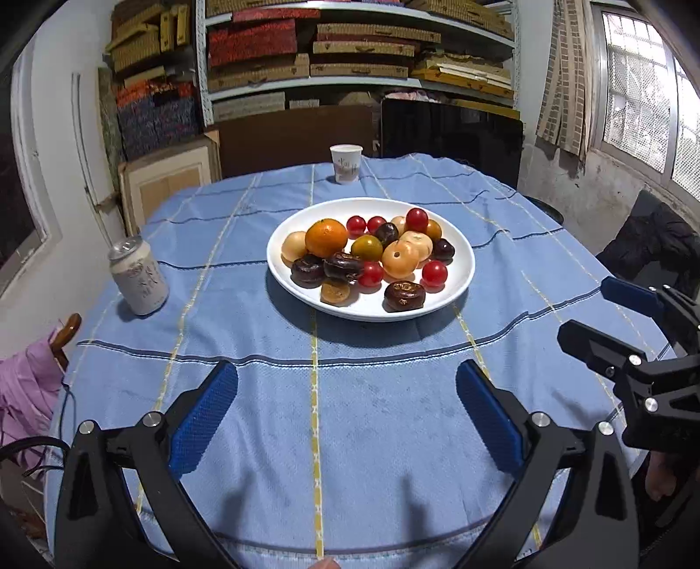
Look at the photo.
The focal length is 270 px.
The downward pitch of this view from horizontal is 40°.
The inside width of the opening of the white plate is 24.6 centimeters.
